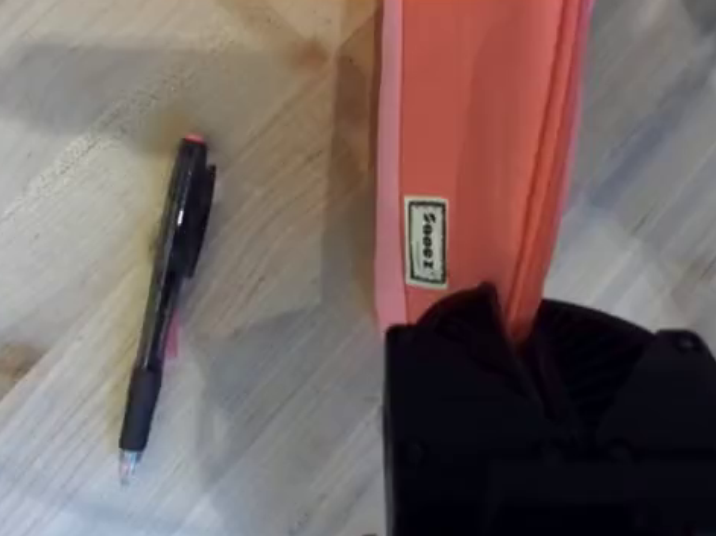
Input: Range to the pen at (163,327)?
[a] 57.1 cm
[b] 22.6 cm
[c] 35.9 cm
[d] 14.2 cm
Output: [b] 22.6 cm
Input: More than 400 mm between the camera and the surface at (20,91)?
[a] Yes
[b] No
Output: [b] No
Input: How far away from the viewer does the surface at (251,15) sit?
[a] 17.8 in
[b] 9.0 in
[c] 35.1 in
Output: [b] 9.0 in
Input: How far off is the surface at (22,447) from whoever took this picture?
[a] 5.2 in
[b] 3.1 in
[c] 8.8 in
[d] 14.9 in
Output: [c] 8.8 in
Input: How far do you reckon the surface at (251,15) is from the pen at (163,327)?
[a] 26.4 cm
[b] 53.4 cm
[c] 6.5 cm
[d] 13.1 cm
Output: [d] 13.1 cm
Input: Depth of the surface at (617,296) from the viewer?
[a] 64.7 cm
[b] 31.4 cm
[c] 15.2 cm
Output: [b] 31.4 cm
